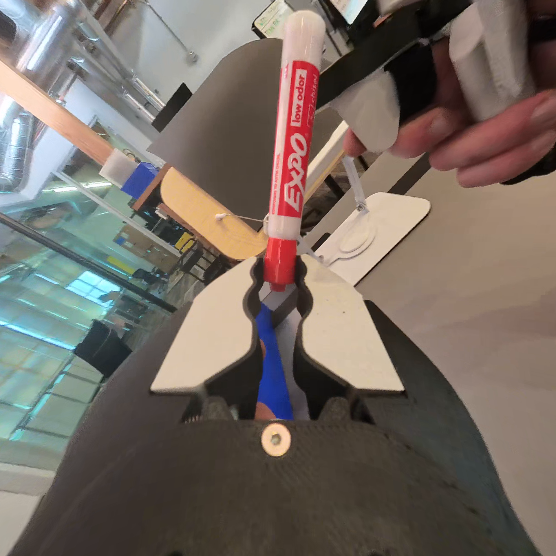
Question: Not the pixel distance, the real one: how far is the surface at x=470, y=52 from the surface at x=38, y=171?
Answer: 4.510 metres

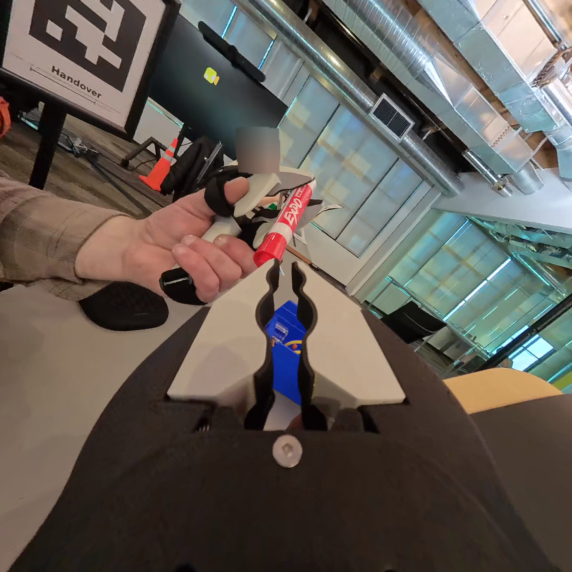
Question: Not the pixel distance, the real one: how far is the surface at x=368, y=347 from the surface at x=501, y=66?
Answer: 3.189 metres

